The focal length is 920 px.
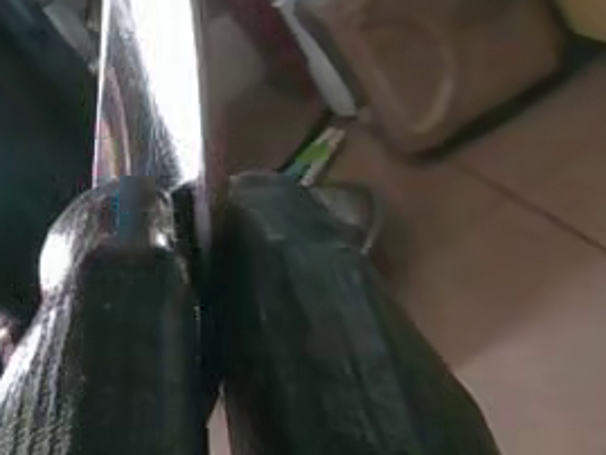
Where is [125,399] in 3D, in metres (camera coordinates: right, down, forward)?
(-0.012, 0.012, 0.061)

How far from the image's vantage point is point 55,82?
1.780 feet

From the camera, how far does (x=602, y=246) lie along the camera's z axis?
0.38 meters

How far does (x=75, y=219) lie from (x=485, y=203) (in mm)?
399

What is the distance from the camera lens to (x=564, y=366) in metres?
0.33

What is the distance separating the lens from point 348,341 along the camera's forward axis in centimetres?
6.8

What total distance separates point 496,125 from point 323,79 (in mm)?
189

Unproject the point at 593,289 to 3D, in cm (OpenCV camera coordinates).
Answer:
(10.8, 2.2, 36.2)

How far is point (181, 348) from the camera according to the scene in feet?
0.22

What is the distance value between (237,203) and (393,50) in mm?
437

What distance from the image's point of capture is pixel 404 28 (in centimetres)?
50.2

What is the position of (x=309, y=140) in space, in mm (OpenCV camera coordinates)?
(3, -68, 690)

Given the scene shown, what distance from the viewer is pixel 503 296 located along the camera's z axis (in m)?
0.39

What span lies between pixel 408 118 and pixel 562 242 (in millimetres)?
150

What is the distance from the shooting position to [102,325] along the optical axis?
6.5 centimetres

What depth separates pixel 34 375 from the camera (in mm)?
62

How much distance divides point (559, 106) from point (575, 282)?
16.5 cm
